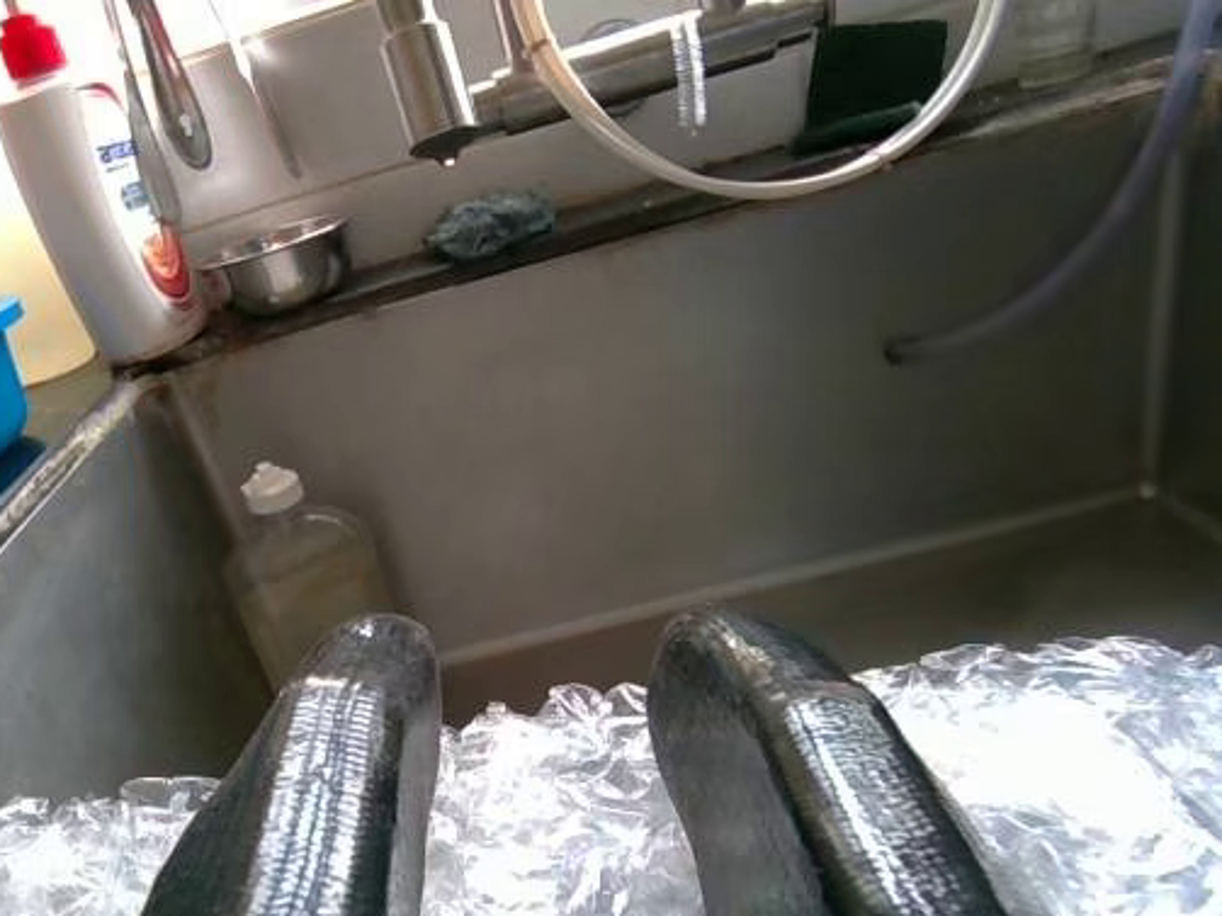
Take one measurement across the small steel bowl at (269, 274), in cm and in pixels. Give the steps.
Real span ≈ 6.5 cm
Opposite edges: (228, 292), (343, 245)
Span in the image = √((343 - 228)² + (292 - 245)²) = 124 px
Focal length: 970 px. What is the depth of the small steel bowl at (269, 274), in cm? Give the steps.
Depth = focal length × real span / span in the image = 970 × 6.5 / 124 = 50.8 cm
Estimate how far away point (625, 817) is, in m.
0.113
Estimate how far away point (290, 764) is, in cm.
6.7
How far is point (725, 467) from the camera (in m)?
0.546
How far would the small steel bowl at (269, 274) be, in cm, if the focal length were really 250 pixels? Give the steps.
Depth = focal length × real span / span in the image = 250 × 6.5 / 124 = 13.1 cm
